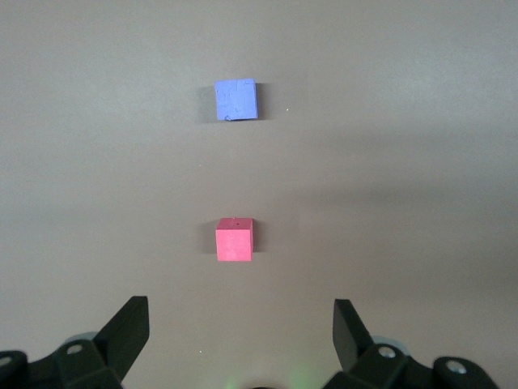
### Robot, is the purple-blue cube at [236, 100] under 50 centimetres from your finger tips?
yes

### Which way is the pinkish-red cube at [234, 240], left or right of the gripper jaws?
left

### What's the remaining forward stroke to the pinkish-red cube at [234, 240], in centimetres?
37.8 centimetres

